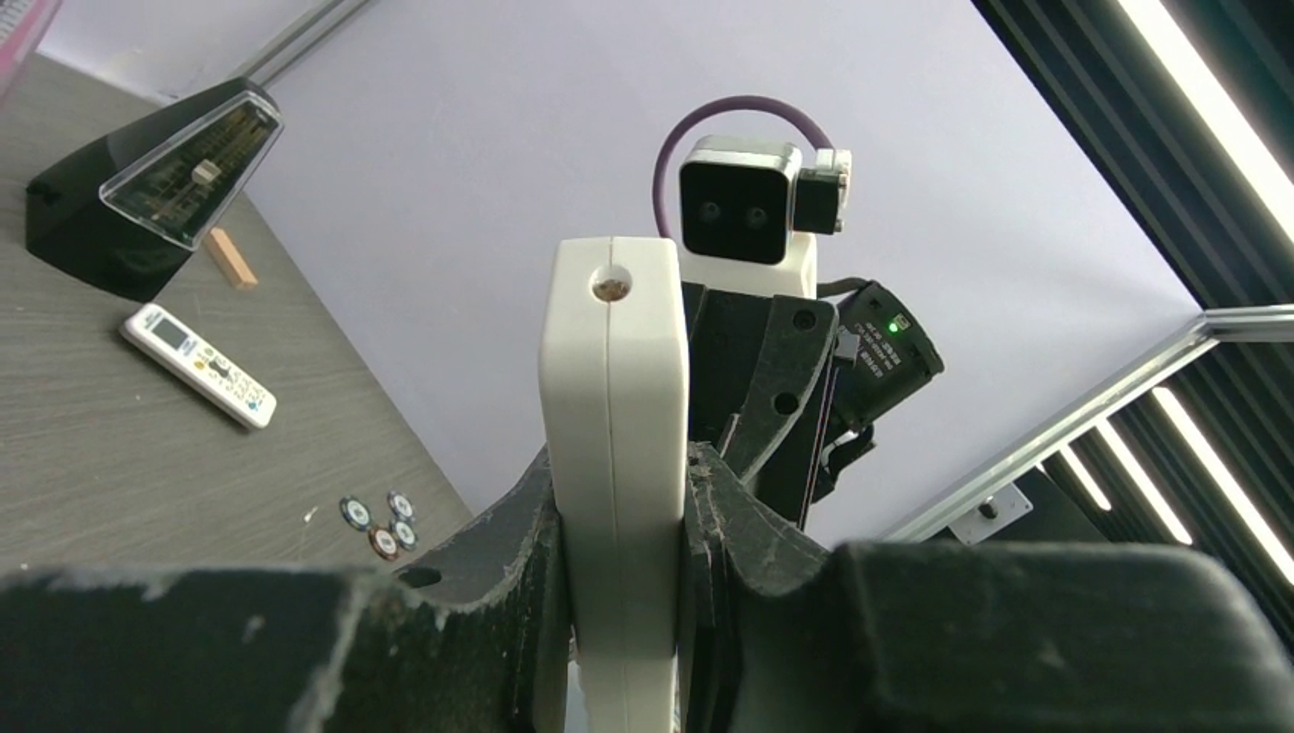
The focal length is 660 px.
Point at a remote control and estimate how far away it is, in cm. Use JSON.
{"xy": [611, 382], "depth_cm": 8.4}
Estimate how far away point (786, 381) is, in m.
0.214
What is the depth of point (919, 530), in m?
0.862
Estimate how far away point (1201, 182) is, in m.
2.162
